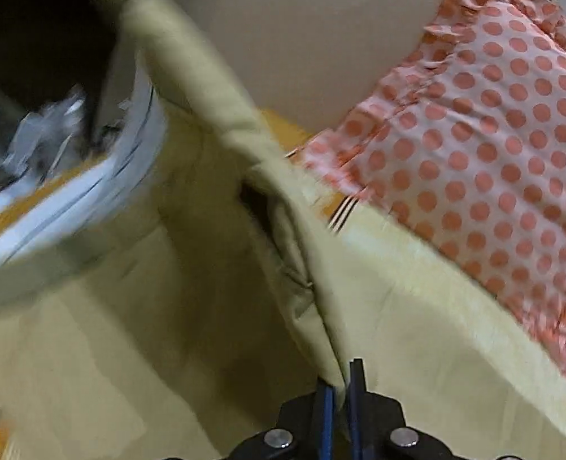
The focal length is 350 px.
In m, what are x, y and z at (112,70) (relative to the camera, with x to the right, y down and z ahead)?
(-0.341, -0.320, 0.571)

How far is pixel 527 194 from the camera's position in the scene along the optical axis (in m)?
0.39

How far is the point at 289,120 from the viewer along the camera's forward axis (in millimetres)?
611

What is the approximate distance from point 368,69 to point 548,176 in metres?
0.33

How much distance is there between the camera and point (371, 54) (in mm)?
515

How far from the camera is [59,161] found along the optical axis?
1.801 ft

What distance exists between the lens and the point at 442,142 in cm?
41.0

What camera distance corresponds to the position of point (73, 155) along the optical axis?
1.904ft

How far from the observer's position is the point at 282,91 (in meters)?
0.60

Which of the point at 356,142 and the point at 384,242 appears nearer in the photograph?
the point at 384,242

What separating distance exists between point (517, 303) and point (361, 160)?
0.31 m

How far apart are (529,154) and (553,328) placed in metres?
0.28

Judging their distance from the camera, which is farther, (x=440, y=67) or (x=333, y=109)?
(x=333, y=109)

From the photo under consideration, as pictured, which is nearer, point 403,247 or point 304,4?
point 403,247

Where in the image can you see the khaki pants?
(127, 322)

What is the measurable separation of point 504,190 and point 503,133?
0.261ft

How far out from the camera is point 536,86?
357mm

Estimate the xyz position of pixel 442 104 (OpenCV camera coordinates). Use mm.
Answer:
(206, -179, 414)
